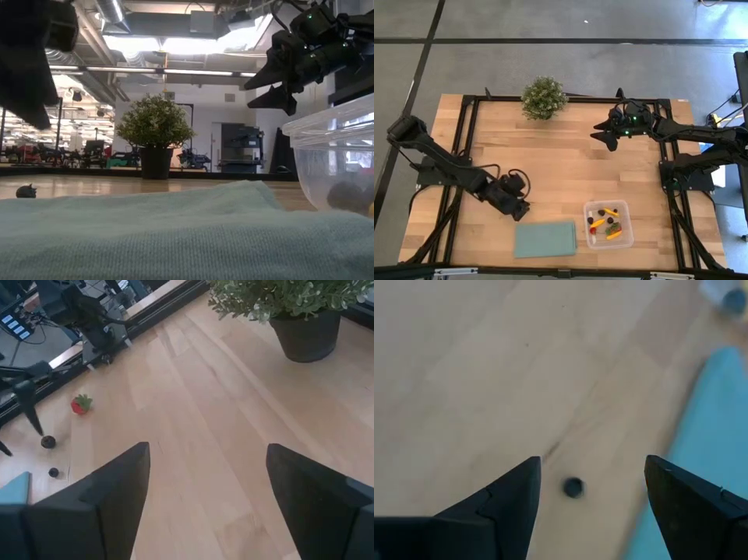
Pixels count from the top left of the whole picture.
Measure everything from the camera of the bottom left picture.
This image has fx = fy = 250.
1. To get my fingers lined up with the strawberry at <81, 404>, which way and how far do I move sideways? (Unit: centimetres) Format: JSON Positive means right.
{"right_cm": -21.1}
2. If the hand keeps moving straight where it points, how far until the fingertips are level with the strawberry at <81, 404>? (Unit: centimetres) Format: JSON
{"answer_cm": 37.3}
